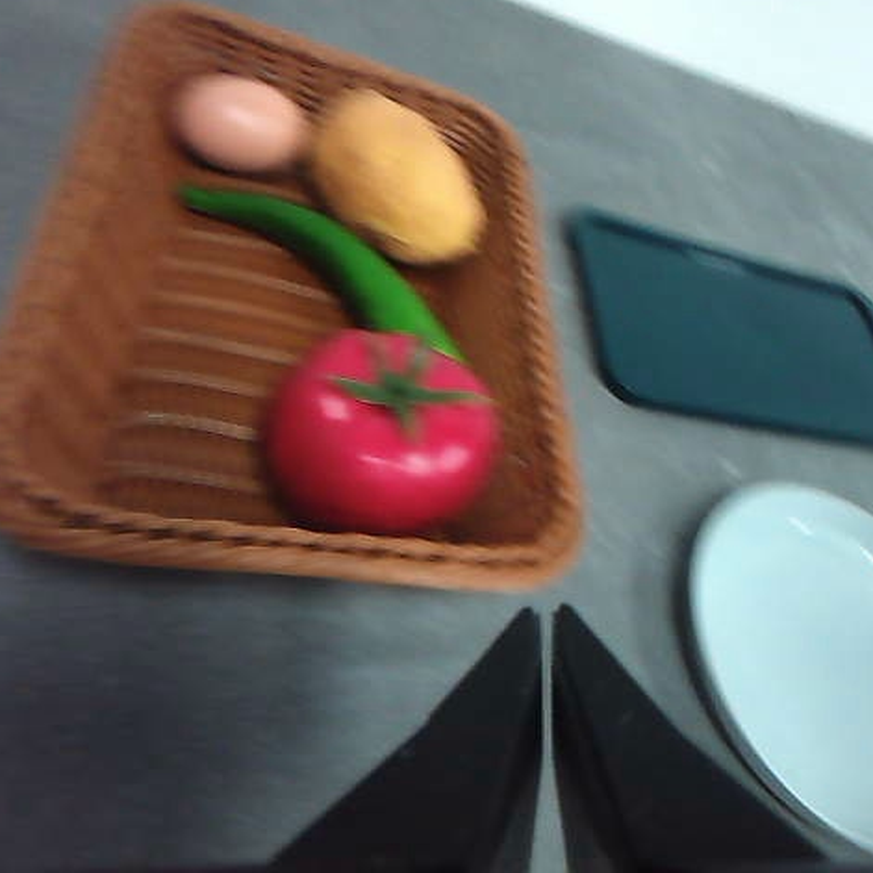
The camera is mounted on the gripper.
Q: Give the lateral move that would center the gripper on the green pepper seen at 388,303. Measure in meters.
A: It's 0.070 meters to the left.
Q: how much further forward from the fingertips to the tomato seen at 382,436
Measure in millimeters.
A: About 155 millimeters along the axis.
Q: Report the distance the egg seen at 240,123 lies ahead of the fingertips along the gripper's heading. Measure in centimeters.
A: Looks like 30.6 centimeters.
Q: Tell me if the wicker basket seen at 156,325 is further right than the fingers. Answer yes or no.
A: no
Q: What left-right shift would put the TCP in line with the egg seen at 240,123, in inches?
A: 5.6 inches to the left, roughly.
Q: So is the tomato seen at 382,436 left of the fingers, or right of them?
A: It's left for the tomato seen at 382,436.
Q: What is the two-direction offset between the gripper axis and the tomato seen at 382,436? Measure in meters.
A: You'd move 0.056 meters to the left and 0.029 meters down.
